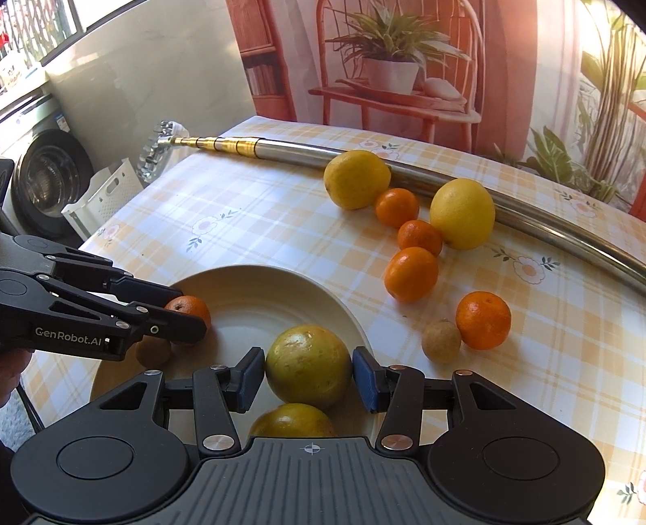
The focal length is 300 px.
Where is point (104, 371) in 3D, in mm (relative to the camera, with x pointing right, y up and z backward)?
(-158, -76, -166)

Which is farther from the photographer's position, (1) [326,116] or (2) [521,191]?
(1) [326,116]

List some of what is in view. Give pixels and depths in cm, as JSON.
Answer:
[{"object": "cream plate", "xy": [258, 283], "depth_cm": 21.4}, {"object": "yellow-green citrus", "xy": [309, 366], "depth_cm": 12.1}]

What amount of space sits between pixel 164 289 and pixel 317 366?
13.9 centimetres

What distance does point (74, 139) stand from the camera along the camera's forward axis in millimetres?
939

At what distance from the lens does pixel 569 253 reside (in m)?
0.209

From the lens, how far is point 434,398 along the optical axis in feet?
0.277

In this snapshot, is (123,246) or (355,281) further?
(123,246)

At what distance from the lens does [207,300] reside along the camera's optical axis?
21.6 cm

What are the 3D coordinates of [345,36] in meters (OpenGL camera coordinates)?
(0.061, 0.547, -0.581)

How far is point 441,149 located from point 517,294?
247mm

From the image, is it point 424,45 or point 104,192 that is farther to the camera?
point 104,192

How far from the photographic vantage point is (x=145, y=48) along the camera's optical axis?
83.7 centimetres

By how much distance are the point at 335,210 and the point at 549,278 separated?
211 millimetres

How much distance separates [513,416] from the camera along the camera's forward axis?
0.190 ft

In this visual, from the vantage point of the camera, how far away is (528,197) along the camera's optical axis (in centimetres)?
28.1

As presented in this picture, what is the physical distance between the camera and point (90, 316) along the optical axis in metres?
0.112

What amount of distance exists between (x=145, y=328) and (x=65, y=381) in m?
0.165
